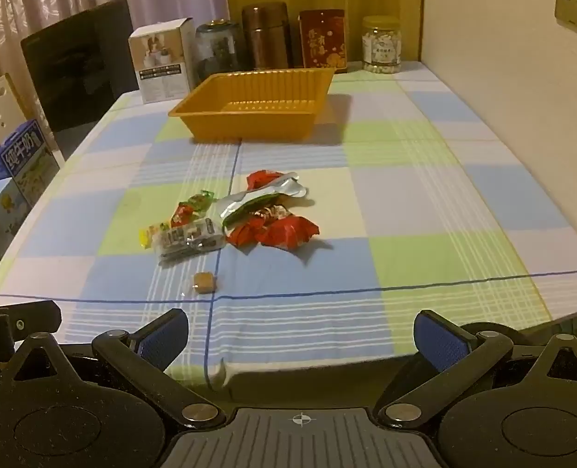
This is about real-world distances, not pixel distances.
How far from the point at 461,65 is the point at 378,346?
648 millimetres

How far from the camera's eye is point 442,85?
2.347 ft

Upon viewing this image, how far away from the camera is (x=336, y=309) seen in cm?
32.9

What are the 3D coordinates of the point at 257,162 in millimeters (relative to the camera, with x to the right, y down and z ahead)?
(-49, -112, 538)

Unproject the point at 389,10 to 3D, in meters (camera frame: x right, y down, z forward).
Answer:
(0.261, -0.589, 0.752)

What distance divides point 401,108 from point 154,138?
0.50 metres

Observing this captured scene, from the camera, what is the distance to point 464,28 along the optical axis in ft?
1.88

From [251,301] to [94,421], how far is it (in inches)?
11.83

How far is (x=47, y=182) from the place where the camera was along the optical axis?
3.189ft

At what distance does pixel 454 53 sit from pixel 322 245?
592mm

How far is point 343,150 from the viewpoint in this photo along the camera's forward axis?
536mm

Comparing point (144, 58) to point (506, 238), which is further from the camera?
point (144, 58)

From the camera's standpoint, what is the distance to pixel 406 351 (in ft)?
0.94

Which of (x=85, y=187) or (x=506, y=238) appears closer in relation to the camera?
(x=506, y=238)

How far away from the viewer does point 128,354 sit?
0.252 ft

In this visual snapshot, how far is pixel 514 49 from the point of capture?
0.43m

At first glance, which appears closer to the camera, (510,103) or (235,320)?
(235,320)

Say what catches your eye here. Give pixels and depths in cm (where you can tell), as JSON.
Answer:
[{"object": "wall", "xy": [557, 131], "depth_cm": 37.2}, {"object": "small brown candy", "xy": [205, 282], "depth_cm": 36.4}, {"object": "empty orange tray", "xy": [256, 106]}]
